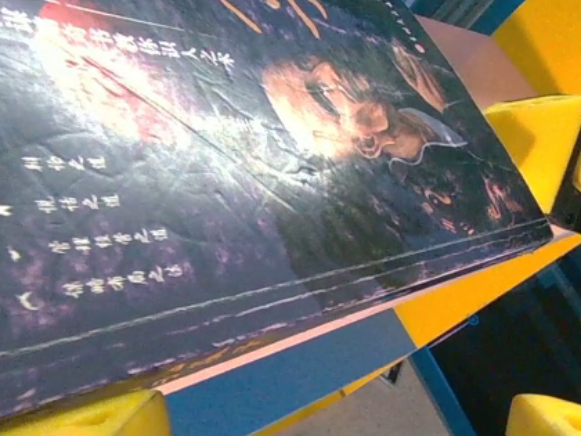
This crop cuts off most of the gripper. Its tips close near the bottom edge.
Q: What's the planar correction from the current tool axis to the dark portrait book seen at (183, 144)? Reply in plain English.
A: Needs 3.2 cm left and 3.7 cm up to point at the dark portrait book seen at (183, 144).
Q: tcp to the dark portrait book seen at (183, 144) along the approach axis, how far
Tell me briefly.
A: The dark portrait book seen at (183, 144) is 3.9 cm ahead.
